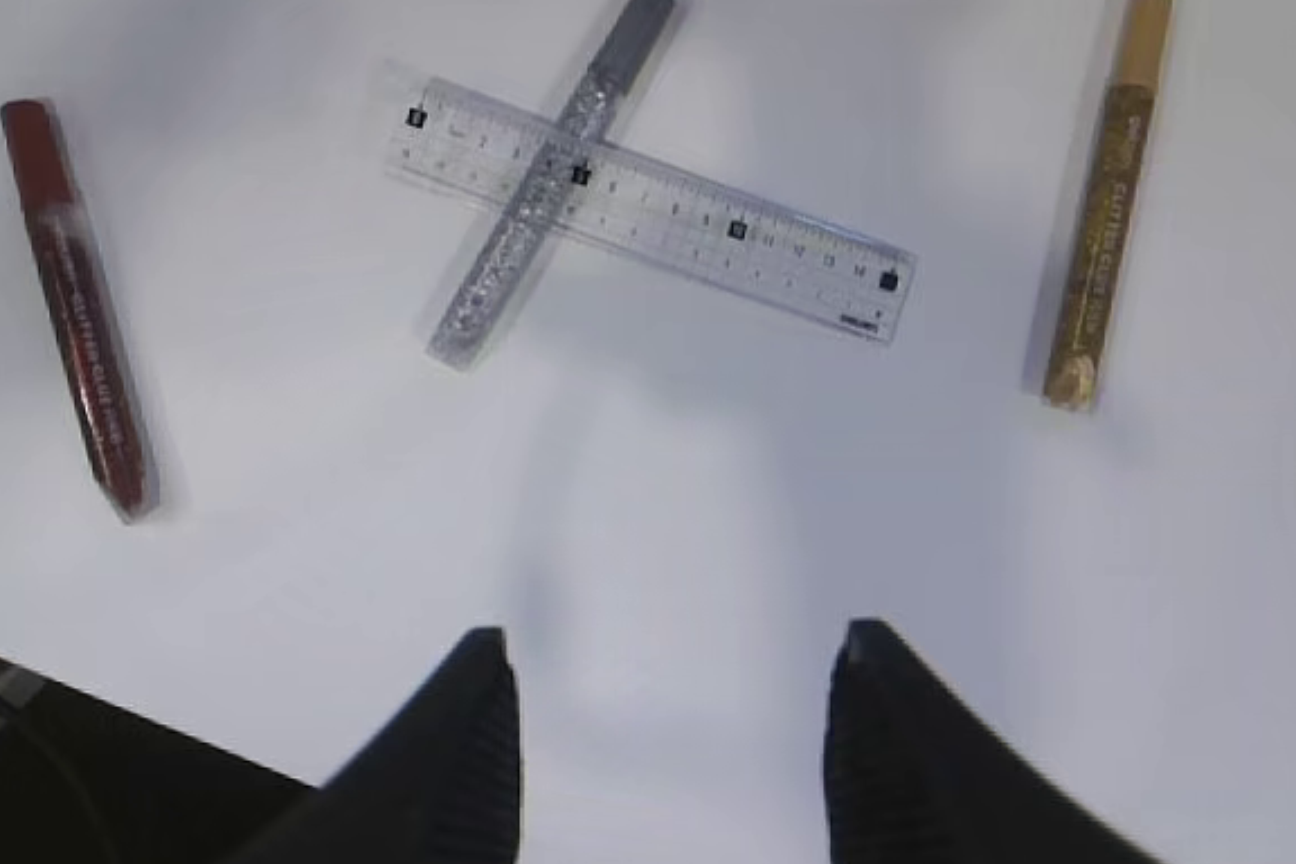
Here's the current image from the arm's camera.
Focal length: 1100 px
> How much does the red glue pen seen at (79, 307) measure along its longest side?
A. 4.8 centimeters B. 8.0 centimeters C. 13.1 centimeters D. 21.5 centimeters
C
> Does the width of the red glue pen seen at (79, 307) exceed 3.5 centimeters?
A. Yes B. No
B
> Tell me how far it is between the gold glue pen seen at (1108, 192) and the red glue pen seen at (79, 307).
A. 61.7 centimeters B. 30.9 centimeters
B
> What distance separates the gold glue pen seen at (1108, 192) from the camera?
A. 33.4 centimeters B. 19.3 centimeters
A
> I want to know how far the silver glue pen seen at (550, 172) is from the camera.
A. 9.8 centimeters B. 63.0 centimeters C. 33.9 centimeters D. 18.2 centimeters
C
